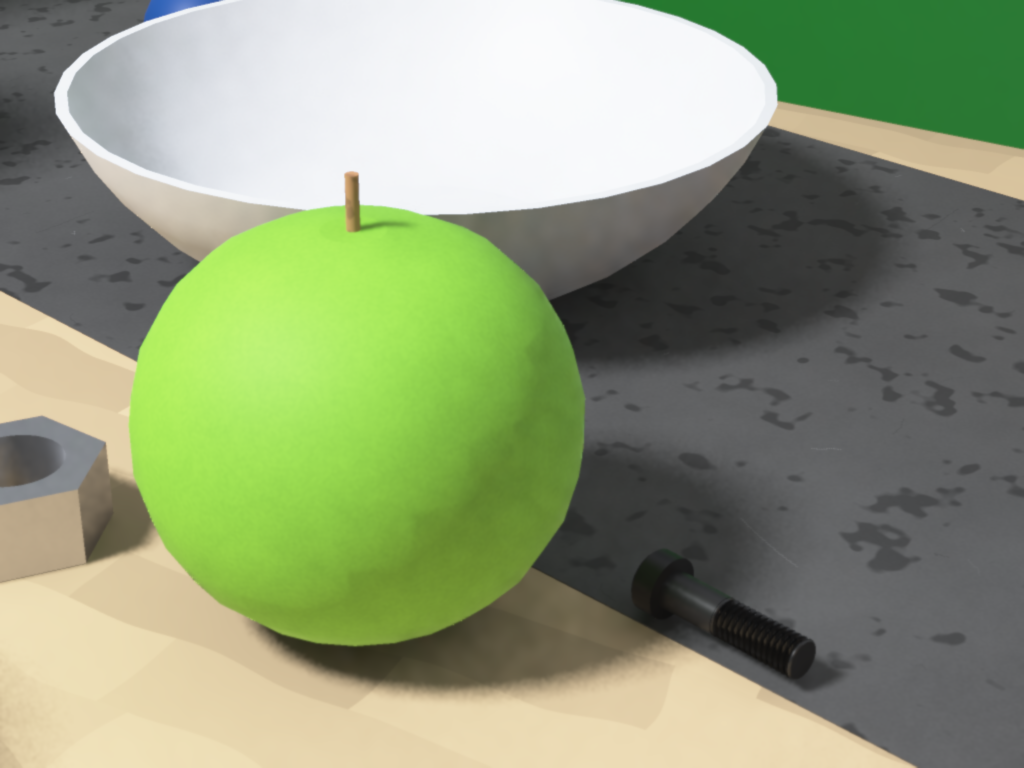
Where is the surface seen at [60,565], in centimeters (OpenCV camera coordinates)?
(-8.7, 3.5, 35.9)

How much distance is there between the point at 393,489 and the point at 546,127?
0.259m

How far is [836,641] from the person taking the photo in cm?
34.0

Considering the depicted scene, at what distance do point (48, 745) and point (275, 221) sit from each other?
97mm

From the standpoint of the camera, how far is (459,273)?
0.311 m

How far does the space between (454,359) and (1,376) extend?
0.170m

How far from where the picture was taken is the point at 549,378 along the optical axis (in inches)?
12.36

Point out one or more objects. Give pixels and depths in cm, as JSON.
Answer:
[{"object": "bowl", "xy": [424, 121], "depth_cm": 54.4}]

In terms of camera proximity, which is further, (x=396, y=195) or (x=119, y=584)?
(x=396, y=195)

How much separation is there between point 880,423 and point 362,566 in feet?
0.515

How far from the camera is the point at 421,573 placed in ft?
1.000

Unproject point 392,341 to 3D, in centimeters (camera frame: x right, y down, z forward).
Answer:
(-1.9, -0.7, 29.8)

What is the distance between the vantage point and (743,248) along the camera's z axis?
501 millimetres

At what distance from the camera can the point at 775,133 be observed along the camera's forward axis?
0.581 metres

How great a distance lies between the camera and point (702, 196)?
17.09 inches

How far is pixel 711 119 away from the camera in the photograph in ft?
1.627

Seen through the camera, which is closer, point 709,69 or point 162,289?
point 162,289

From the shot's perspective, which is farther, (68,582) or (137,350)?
(137,350)
